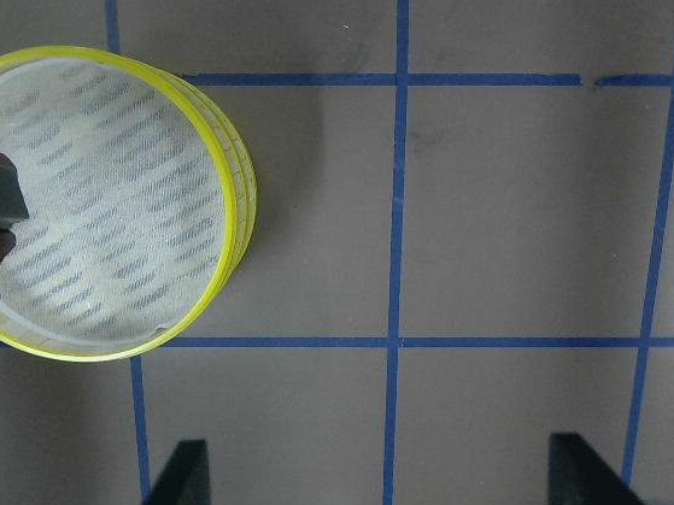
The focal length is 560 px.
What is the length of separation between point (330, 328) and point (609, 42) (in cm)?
34.8

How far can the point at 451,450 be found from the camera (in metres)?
0.56

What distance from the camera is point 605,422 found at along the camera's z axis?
0.55m

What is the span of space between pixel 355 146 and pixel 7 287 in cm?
29.7

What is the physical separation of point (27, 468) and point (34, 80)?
1.298ft

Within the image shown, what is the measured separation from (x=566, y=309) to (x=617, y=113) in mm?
181

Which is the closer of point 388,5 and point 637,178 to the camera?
point 388,5

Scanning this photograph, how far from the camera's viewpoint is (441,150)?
0.49m

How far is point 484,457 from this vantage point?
1.835 ft

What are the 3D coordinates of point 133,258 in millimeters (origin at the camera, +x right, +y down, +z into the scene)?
(-153, 4, 420)

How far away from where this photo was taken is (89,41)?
46.5 centimetres

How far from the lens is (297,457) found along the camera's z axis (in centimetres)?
56.0

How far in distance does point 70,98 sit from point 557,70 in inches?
15.24

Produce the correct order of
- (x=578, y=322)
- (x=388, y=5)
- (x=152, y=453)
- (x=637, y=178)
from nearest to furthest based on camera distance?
(x=388, y=5)
(x=637, y=178)
(x=578, y=322)
(x=152, y=453)

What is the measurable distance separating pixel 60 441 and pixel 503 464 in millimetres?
441

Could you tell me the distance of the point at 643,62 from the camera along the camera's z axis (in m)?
0.47

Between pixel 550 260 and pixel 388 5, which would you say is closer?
pixel 388 5

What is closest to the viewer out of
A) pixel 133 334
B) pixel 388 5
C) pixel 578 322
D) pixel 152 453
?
pixel 133 334

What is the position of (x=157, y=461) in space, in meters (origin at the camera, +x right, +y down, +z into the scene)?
(-0.179, 0.208, 0.561)

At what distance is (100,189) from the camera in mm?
409

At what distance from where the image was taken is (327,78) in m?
0.47

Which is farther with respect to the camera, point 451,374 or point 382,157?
point 451,374

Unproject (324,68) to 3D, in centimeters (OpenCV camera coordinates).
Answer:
(-1.0, -15.7, 46.9)
